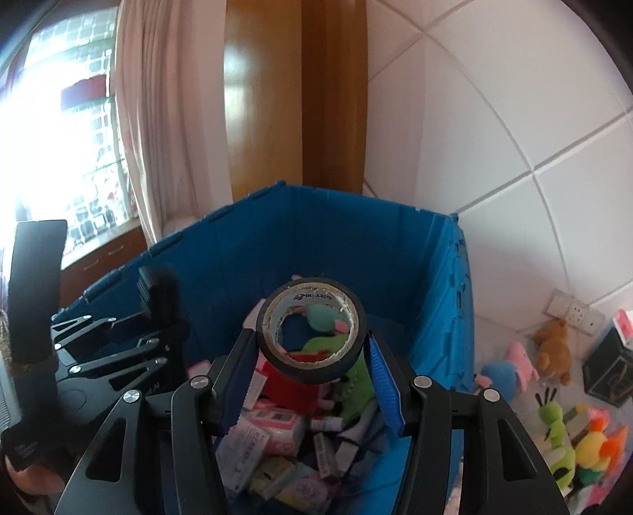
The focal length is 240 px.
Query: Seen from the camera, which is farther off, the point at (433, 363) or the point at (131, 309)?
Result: point at (131, 309)
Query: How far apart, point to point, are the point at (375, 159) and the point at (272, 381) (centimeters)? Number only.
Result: 56.8
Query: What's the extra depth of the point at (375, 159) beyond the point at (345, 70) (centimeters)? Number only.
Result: 18.0
